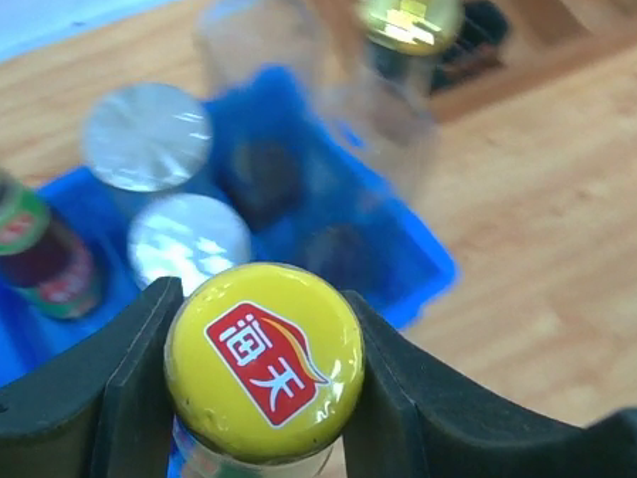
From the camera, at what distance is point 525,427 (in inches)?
2.80

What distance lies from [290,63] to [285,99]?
27mm

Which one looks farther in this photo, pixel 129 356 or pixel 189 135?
pixel 189 135

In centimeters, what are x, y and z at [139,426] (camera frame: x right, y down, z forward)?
(-2.7, 2.9, 9.2)

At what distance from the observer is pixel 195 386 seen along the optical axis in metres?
0.092

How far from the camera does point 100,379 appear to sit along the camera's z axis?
84mm

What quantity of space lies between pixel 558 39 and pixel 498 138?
0.111 meters

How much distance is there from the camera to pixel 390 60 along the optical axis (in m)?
0.235

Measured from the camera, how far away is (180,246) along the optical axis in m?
0.299

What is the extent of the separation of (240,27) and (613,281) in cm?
34.8

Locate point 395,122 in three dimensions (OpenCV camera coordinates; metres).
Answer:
(0.033, -0.051, 0.269)

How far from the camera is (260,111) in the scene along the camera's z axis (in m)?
0.334

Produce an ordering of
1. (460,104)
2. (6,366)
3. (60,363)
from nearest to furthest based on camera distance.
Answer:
(60,363) → (6,366) → (460,104)

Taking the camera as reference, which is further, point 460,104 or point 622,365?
point 460,104

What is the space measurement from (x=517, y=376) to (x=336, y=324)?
0.383 meters

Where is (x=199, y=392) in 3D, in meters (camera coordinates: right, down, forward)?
(-0.018, 0.023, 0.092)

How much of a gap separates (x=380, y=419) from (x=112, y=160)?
0.259 meters

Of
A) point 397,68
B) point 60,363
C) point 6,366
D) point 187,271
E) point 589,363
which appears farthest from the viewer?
point 589,363

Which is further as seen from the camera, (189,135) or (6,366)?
(6,366)

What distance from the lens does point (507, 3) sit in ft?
1.881

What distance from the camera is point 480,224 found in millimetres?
494

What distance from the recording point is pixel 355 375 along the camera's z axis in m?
0.098

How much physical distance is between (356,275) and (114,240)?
0.178 metres
